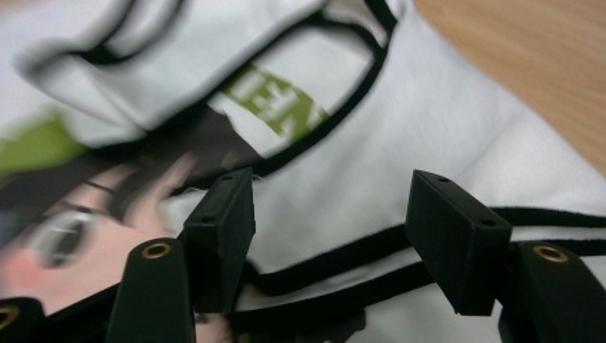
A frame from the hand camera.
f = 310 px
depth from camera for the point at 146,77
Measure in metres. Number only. 0.147
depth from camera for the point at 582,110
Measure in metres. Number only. 0.150
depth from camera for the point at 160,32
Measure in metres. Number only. 0.169
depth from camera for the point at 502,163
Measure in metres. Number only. 0.133
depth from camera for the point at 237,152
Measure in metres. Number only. 0.137
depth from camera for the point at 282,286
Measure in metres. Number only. 0.111
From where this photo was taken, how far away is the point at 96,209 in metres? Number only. 0.121
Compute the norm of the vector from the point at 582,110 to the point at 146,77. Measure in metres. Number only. 0.211
